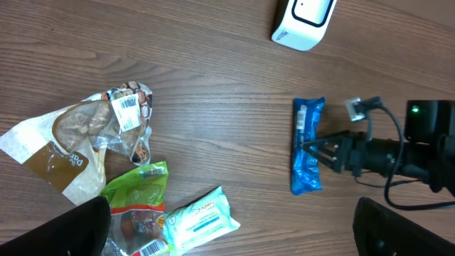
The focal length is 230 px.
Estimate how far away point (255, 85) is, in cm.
46.4
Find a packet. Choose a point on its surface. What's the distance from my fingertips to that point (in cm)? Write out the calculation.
Where the fingertips would meet: at (226, 210), depth ≈ 9.5 cm
Packet: at (200, 222), depth ≈ 40.1 cm
Ahead = object depth - fingertip depth = 40.1 - 9.5 = 30.6 cm
Right of the fingertips ≈ -4.9 cm
Down from the fingertips ≈ 13.0 cm
Straight-line distance = √(ahead² + right² + down²) = √(30.6² + (-4.9)² + 13.0²) = 33.6 cm
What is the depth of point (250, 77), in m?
0.46
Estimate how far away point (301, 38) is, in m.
0.45
